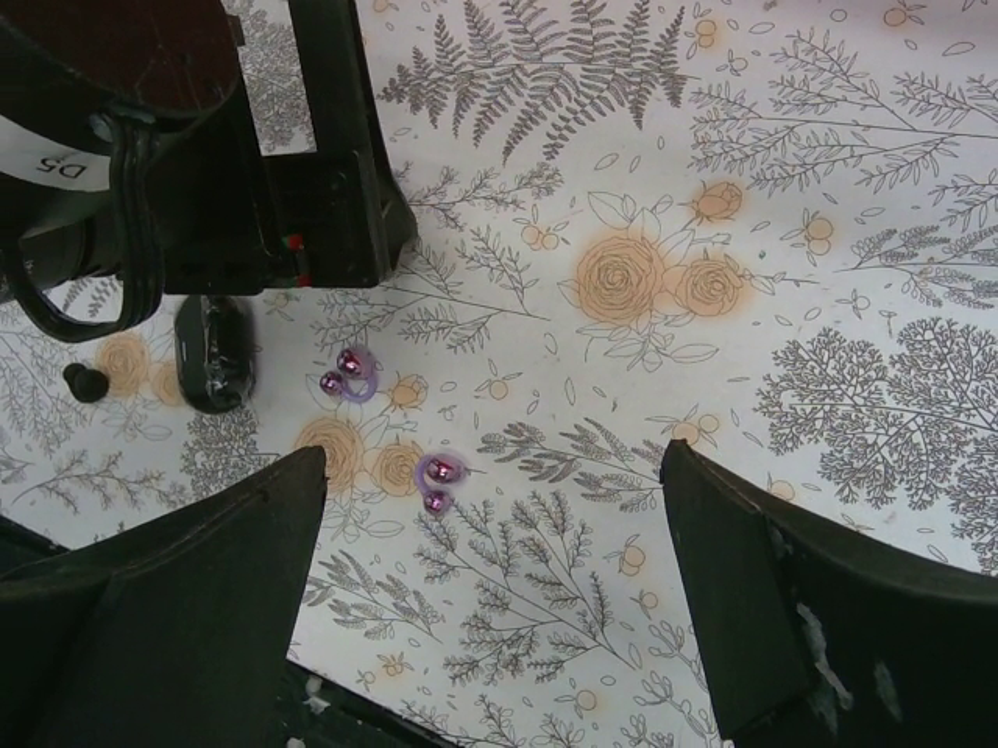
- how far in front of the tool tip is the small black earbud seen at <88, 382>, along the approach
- 14.2 centimeters
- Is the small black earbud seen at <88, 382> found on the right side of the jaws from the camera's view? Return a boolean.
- false
